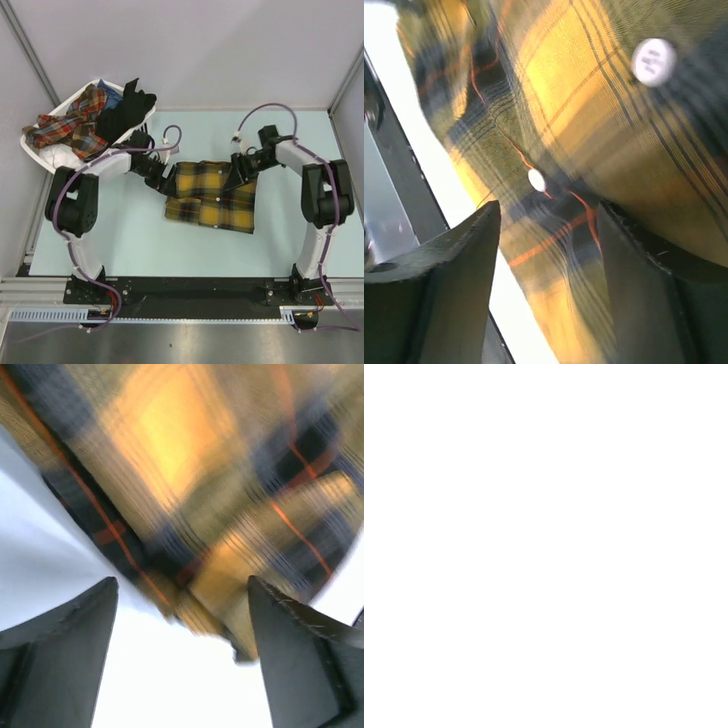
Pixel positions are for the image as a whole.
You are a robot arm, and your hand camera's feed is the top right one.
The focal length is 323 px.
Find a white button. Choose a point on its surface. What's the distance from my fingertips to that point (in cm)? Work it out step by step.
Where the fingertips would meet: at (546, 200), depth ≈ 14.9 cm
White button: at (653, 60), depth ≈ 11.0 cm
Forward = object depth − fingertip depth = 11.0 − 14.9 = -3.9 cm
Right of the fingertips ≈ 3.7 cm
Down from the fingertips ≈ -5.2 cm
Total distance = √(forward² + right² + down²) = √((-3.9)² + 3.7² + (-5.2)²) = 7.5 cm
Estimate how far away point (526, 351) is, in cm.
33.6
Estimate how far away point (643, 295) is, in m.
0.082
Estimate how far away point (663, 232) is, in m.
0.130
